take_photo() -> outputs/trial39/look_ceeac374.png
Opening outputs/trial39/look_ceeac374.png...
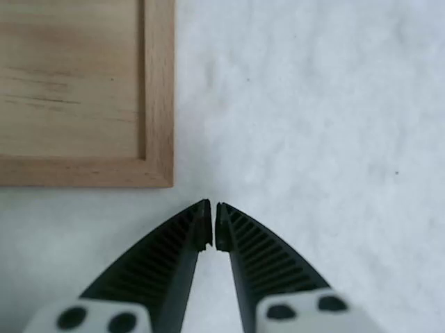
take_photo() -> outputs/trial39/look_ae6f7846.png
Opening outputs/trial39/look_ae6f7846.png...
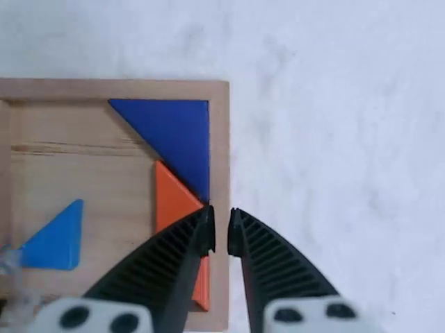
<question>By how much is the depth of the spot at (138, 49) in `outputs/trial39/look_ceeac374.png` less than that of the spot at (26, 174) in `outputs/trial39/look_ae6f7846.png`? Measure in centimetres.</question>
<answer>3.9cm.</answer>
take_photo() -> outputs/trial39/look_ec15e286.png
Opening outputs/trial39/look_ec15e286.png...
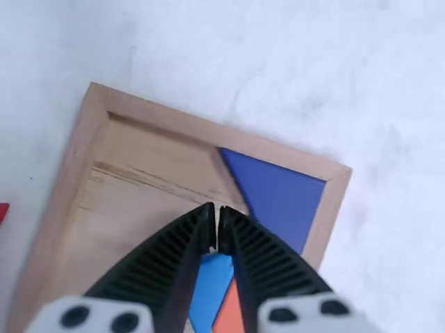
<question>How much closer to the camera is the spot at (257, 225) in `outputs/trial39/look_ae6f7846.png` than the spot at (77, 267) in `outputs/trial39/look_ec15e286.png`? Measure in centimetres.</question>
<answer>2.1cm.</answer>
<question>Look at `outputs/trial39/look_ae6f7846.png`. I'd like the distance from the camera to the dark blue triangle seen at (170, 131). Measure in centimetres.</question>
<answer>Approx. 14.5cm.</answer>
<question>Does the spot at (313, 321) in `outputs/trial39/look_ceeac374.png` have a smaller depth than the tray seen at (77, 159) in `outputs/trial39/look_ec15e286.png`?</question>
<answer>Yes.</answer>
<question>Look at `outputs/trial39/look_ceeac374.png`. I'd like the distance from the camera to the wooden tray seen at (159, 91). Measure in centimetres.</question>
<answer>Approx. 11.3cm.</answer>
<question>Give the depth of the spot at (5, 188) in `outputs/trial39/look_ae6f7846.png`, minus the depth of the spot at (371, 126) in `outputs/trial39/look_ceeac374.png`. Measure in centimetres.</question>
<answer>2.2cm.</answer>
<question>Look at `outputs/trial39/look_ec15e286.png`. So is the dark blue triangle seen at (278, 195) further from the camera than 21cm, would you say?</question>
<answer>No.</answer>
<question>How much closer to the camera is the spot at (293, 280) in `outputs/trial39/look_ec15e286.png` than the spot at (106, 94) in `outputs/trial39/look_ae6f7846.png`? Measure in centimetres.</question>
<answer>6.0cm.</answer>
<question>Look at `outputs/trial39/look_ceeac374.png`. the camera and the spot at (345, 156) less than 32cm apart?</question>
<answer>Yes.</answer>
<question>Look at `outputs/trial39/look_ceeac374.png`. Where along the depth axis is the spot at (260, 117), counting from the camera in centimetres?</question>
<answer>Approx. 12.2cm.</answer>
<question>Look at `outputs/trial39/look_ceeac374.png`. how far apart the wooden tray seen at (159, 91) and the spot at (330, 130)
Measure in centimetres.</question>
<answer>Approx. 6.7cm.</answer>
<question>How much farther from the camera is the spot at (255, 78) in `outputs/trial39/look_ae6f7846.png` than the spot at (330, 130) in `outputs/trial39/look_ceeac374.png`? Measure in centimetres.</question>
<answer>2.4cm.</answer>
